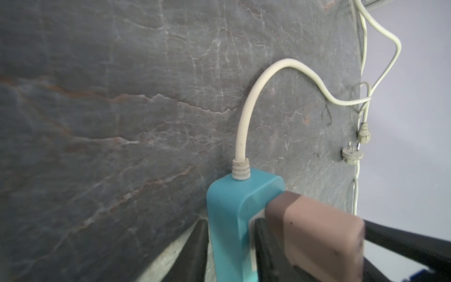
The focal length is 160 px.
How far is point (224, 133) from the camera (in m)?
0.116
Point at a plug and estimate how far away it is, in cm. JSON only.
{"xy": [351, 154], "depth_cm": 30.3}
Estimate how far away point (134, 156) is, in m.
0.079
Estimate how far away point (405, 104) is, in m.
0.391
